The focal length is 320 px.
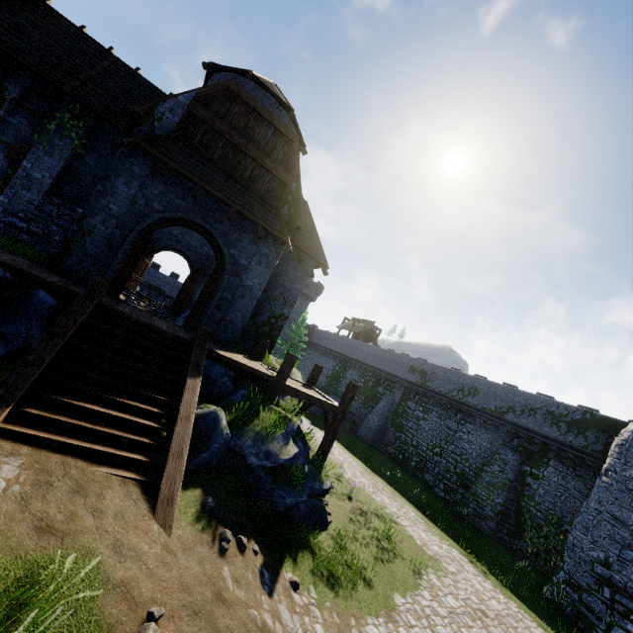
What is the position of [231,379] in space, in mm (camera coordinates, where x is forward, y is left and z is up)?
(10828, 2893, -2149)

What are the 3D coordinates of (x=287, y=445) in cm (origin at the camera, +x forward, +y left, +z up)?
(907, 84, -370)

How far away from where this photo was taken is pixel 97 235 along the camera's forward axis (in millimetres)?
10297

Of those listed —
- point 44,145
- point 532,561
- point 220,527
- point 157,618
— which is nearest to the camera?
point 157,618

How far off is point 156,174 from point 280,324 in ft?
28.4

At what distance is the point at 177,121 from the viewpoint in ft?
36.0

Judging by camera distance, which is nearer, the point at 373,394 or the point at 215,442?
the point at 215,442

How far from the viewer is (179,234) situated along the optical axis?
71.5ft

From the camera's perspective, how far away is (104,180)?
10.2 m

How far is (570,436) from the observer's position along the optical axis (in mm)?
20719

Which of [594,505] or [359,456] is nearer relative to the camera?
[594,505]

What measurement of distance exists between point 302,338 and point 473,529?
28.3 meters

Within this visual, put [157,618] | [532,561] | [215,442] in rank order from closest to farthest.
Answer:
[157,618] → [215,442] → [532,561]

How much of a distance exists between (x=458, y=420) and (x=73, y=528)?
29.0 m

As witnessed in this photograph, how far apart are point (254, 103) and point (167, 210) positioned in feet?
17.5

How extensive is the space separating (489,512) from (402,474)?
6617 millimetres

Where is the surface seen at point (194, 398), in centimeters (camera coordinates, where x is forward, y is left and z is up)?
(769, 297, -198)

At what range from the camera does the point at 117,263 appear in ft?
34.3

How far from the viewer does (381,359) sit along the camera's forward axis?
126ft

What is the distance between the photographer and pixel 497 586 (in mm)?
13492

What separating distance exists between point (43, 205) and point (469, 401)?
3027cm

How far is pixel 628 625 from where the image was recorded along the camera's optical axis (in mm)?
13469

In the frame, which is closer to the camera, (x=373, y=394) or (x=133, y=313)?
(x=133, y=313)
